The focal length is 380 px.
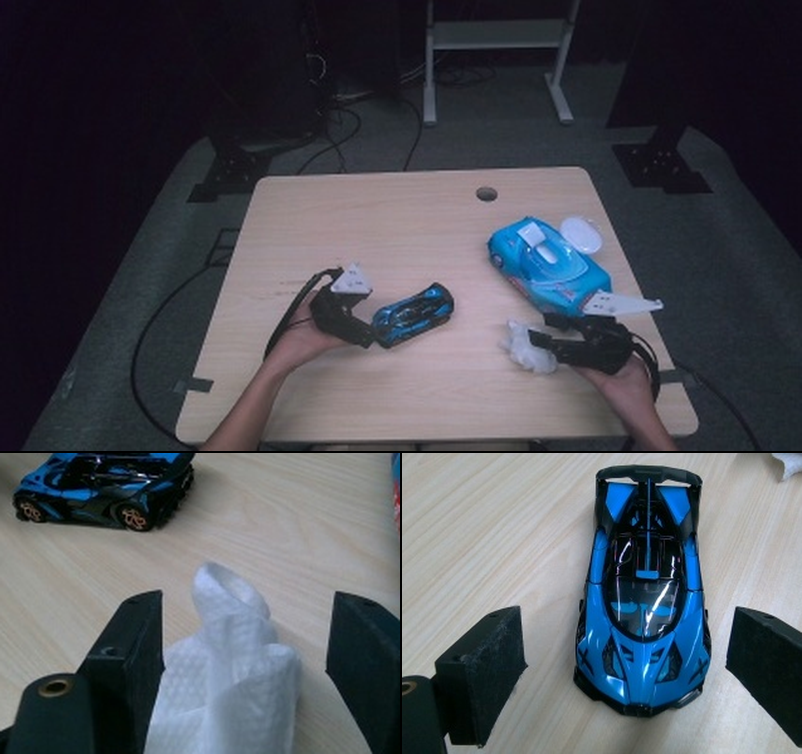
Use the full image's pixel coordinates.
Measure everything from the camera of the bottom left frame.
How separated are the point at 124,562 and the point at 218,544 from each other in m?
0.06

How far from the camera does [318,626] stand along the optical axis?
0.575ft

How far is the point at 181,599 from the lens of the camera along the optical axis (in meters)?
0.21

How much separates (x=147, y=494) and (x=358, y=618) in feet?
0.58

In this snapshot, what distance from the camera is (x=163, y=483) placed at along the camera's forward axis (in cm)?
23.5

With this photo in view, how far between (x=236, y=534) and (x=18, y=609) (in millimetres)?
138

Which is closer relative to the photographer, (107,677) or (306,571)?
(107,677)

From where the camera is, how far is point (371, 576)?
0.612 ft

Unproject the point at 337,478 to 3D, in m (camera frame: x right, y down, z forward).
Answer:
(0.088, -0.080, 0.238)

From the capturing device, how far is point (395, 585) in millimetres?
180

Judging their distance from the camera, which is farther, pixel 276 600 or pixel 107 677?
pixel 276 600

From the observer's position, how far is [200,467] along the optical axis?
28.2 centimetres

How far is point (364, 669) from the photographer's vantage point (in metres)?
0.08

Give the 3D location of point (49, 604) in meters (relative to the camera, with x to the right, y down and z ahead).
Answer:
(-0.089, 0.000, 0.226)

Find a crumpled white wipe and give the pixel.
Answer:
[232, 704]

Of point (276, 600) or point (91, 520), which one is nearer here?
point (276, 600)

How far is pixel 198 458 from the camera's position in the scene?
11.46 inches
